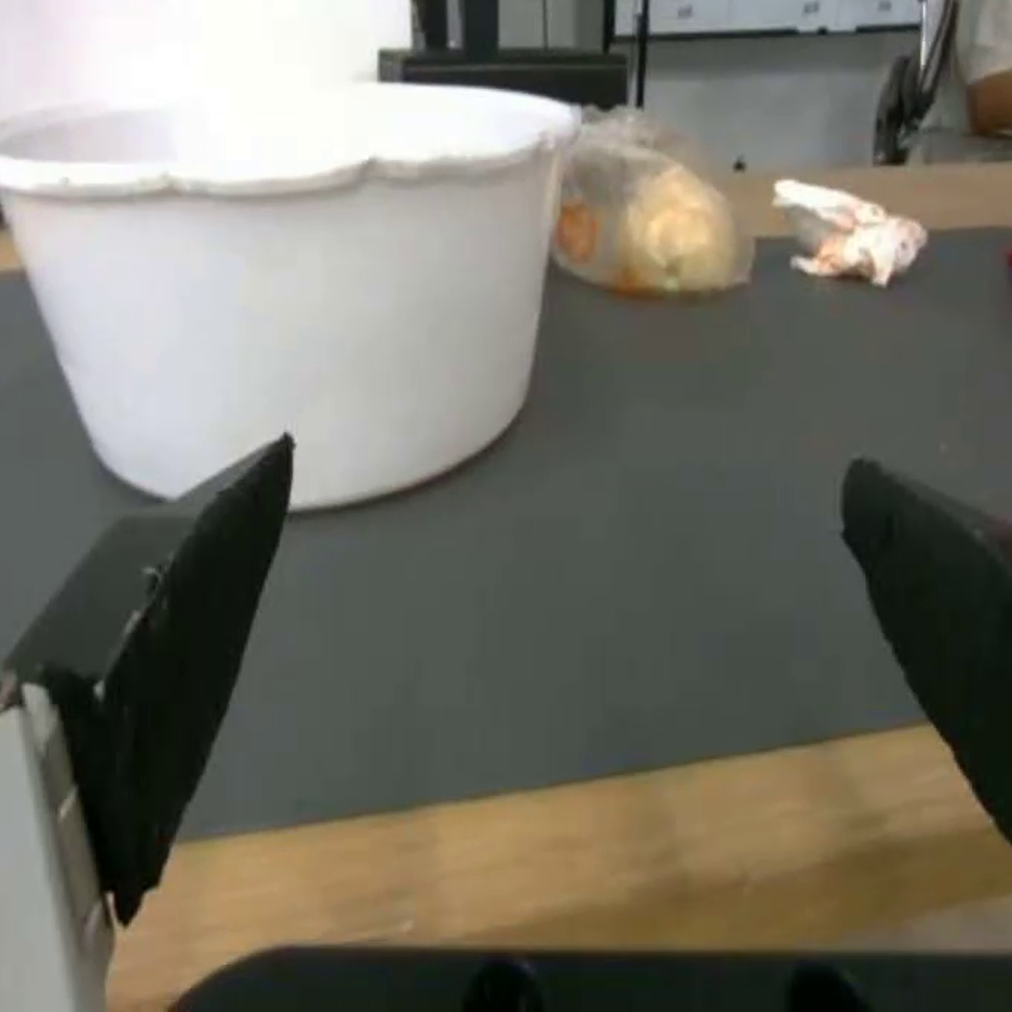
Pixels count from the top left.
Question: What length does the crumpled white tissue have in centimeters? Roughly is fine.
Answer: Approx. 8 centimeters

